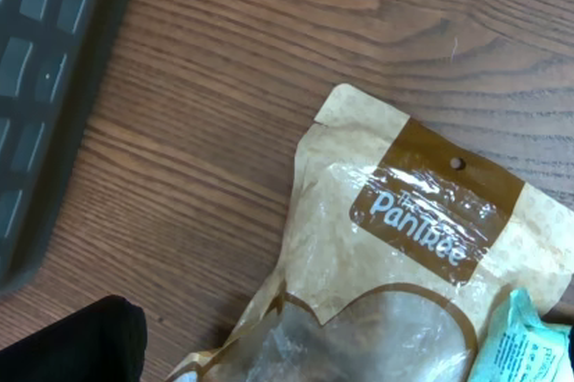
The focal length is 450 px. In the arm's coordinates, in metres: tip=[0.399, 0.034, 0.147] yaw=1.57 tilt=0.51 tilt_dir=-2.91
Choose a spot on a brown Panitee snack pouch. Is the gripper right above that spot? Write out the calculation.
Brown Panitee snack pouch: pixel (421, 232)
Going straight down, the gripper lands at: (384, 242)
Offset right in the picture: about 0.018 m
Offset up in the picture: about 0.005 m
Picture right, in the arm's axes = (cos(yaw), sin(yaw)) = (cos(1.57), sin(1.57)) = (0.001, 1.000)
Picture up, in the arm's axes = (-sin(yaw), cos(yaw)) = (-1.000, 0.001)
Move = offset right * picture right + offset up * picture up = 0.018 * (0.001, 1.000) + 0.005 * (-1.000, 0.001) = (-0.005, 0.018) m
Target = tip + move = (0.399, 0.034) + (-0.005, 0.018) = (0.394, 0.052) m
Distance to move = sqrt((-0.005)^2 + 0.018^2) = 0.019 m
Lined up (within 0.02 m)? 0.019 < 0.02, so yes
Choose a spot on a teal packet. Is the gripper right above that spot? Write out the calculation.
Teal packet: pixel (523, 379)
Going straight down, the gripper lands at: (384, 242)
Offset right in the picture: about 0.064 m
Offset up in the picture: about -0.060 m
Picture right, in the arm's axes = (cos(yaw), sin(yaw)) = (cos(1.57), sin(1.57)) = (0.001, 1.000)
Picture up, in the arm's axes = (-sin(yaw), cos(yaw)) = (-1.000, 0.001)
Move = offset right * picture right + offset up * picture up = 0.064 * (0.001, 1.000) + (-0.060) * (-1.000, 0.001) = (0.060, 0.064) m
Target = tip + move = (0.399, 0.034) + (0.060, 0.064) = (0.459, 0.098) m
Distance to move = sqrt(0.060^2 + 0.064^2) = 0.088 m
Lined up (within 0.02 m)? 0.088 >= 0.02, so no
